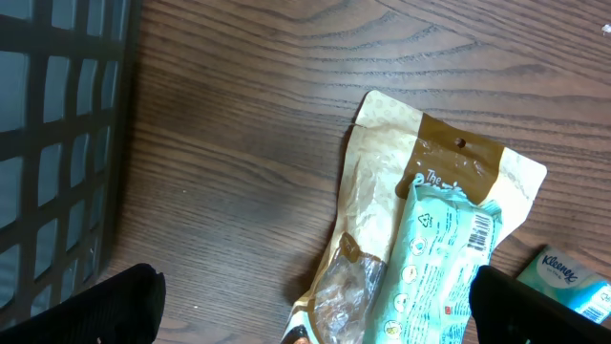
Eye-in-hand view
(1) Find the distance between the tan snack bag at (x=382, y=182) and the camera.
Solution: 0.212 m
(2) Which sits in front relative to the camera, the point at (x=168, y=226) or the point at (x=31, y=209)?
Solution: the point at (x=31, y=209)
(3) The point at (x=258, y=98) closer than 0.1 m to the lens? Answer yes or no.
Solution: no
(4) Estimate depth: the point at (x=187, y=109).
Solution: 0.221 m
